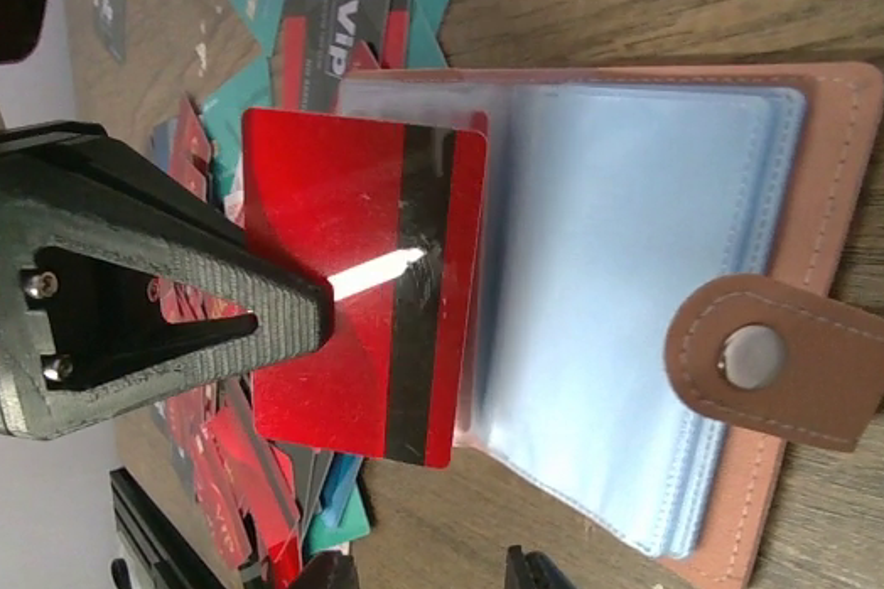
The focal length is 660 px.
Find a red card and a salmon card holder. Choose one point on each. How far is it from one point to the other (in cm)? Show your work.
Red card: at (365, 205), depth ≈ 14.6 cm
Salmon card holder: at (668, 213), depth ≈ 12.8 cm
Difference across the image ≈ 6.1 cm
Depth difference = 14.6 − 12.8 = 1.8 cm
Total distance = √(difference across the image² + depth difference²) = √(6.1² + 1.8²) = 6.4 cm
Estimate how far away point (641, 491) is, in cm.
14.1
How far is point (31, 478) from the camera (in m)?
0.697
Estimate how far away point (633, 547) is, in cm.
14.5
